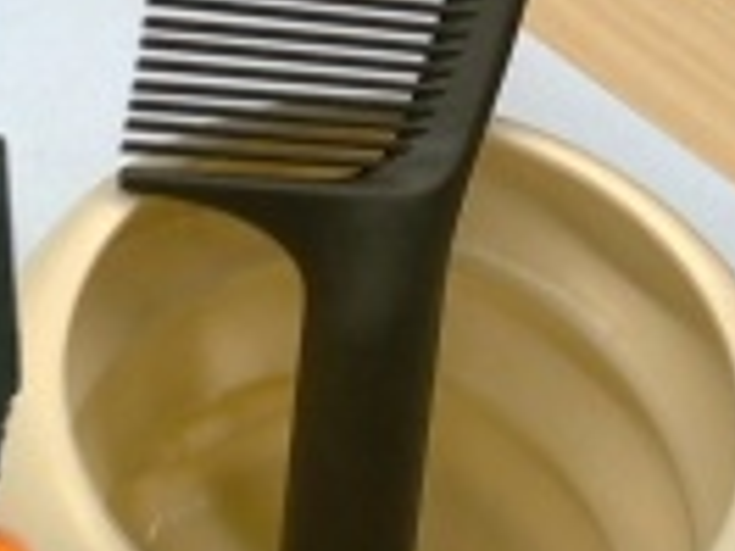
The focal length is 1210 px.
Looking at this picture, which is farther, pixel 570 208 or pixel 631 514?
pixel 631 514

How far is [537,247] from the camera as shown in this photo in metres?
0.176

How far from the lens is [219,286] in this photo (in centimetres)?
17.2

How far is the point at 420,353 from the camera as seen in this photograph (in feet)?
0.451

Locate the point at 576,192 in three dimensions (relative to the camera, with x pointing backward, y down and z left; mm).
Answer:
(-165, -12, -28)

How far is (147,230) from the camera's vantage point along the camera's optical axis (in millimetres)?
153

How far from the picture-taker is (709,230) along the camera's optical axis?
296 mm

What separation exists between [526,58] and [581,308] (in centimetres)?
16.7

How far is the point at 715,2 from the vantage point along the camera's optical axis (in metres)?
0.388

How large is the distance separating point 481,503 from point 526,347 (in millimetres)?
37

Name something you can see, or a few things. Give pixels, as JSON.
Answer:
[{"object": "dark brown comb", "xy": [381, 8]}]

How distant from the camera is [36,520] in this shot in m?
0.126

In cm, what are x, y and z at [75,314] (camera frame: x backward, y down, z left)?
(-14.2, 0.4, 3.4)

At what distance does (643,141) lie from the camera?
1.032 ft

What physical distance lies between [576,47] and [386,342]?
0.785 ft
